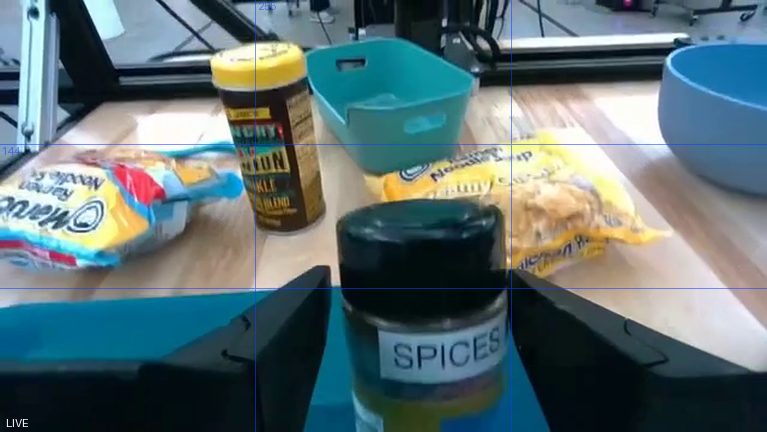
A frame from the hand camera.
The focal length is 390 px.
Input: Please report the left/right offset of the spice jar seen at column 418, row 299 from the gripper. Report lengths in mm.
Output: 3 mm to the left
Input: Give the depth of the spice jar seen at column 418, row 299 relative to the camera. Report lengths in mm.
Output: 79 mm
